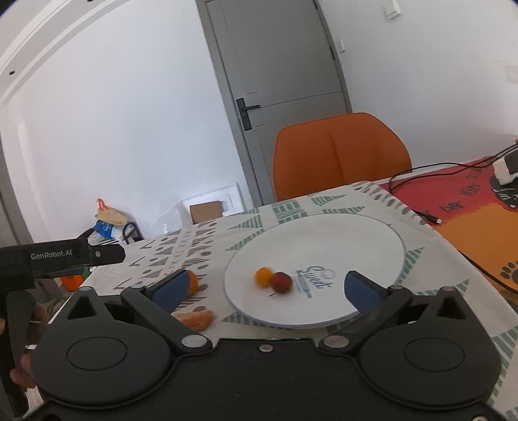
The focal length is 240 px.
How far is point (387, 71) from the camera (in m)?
0.950
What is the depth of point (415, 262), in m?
0.240
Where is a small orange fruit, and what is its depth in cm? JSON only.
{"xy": [264, 276], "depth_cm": 27.3}
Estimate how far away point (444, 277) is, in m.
0.202
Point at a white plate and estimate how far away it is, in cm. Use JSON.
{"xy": [356, 233], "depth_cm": 30.0}
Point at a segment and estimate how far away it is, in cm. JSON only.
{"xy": [197, 319], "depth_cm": 24.1}
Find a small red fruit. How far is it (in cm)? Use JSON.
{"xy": [282, 282], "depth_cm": 26.0}
